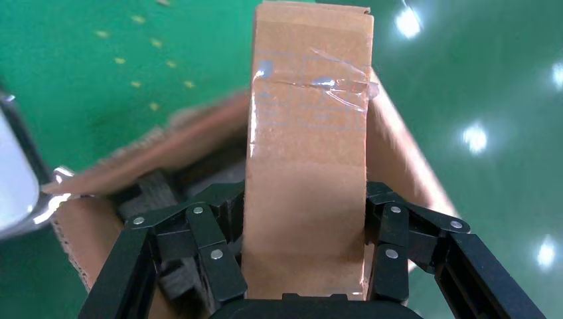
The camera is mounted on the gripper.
Looking through the camera, the surface at <297, 284> is about 0.118 metres away.
Seen from the camera, the surface at <346, 243> lies at a depth of 0.120 metres.
